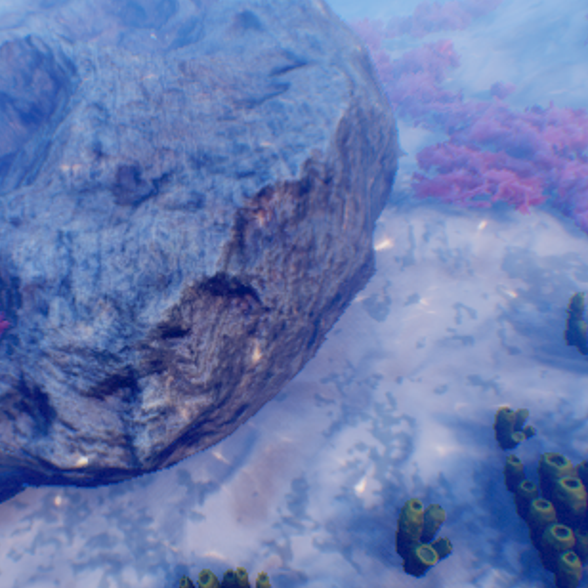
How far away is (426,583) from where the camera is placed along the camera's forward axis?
5565 millimetres

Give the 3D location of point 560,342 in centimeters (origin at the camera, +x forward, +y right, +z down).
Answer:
(788, 299, 59)

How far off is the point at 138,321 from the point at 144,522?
2.21 m

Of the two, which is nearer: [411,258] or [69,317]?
[69,317]

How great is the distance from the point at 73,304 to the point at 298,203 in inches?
93.4

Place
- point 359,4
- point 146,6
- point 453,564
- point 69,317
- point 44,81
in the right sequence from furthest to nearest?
point 359,4 → point 146,6 → point 44,81 → point 453,564 → point 69,317

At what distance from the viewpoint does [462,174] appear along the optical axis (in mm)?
9473

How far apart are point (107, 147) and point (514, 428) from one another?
17.3ft

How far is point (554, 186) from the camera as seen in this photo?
9.71 metres

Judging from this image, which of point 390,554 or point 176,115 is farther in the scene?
point 176,115

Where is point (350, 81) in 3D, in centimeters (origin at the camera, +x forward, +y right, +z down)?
(808, 62, -265)

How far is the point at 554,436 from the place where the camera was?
22.5 feet

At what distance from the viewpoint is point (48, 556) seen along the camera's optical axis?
5334 millimetres

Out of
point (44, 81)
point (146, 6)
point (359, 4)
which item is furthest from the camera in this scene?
point (359, 4)

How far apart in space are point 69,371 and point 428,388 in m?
4.33

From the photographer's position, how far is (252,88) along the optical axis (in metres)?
7.85

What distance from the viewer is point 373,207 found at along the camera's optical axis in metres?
8.98

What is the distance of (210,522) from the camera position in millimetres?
5943

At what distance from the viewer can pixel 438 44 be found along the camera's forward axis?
50.1ft

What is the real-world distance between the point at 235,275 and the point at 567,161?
6.58m

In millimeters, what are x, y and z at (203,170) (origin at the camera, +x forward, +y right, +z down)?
(6220, -956, -1247)

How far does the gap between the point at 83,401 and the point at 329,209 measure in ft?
10.7

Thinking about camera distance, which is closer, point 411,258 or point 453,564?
point 453,564
